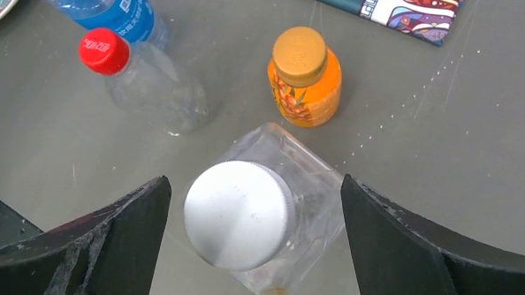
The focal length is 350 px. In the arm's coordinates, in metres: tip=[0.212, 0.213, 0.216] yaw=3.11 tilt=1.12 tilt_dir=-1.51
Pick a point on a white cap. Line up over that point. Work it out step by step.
White cap: pixel (239, 209)
Spot straight below the gripper: (255, 184)
Gap right in the image ≈ -0.001 m
Gap up in the image ≈ -0.011 m
Image right, in the arm's axes = (cos(yaw), sin(yaw)) = (cos(3.11), sin(3.11)) = (-1.000, 0.032)
Image up, in the arm's axes = (-sin(yaw), cos(yaw)) = (-0.032, -1.000)
Move = gap right × image right + gap up × image up = -0.001 × (-1.000, 0.032) + (-0.011) × (-0.032, -1.000) = (0.001, 0.011) m
Target = tip + move = (0.212, 0.213) + (0.001, 0.011) = (0.213, 0.224) m
Length of the move = √(0.001² + 0.011²) = 0.011 m
Lined up already (within 0.02 m)? 0.011 < 0.02, so yes
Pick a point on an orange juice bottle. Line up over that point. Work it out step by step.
Orange juice bottle: pixel (304, 68)
Spot straight below the gripper: (255, 184)
Gap right in the image ≈ 0.018 m
Gap up in the image ≈ 0.091 m
Image right, in the arm's axes = (cos(yaw), sin(yaw)) = (cos(3.11), sin(3.11)) = (-1.000, 0.032)
Image up, in the arm's axes = (-sin(yaw), cos(yaw)) = (-0.032, -1.000)
Move = gap right × image right + gap up × image up = 0.018 × (-1.000, 0.032) + 0.091 × (-0.032, -1.000) = (-0.021, -0.090) m
Target = tip + move = (0.212, 0.213) + (-0.021, -0.090) = (0.191, 0.123) m
Length of the move = √((-0.021)² + (-0.090)²) = 0.092 m
Lined up already (within 0.02 m)? 0.092 ≥ 0.02, so no
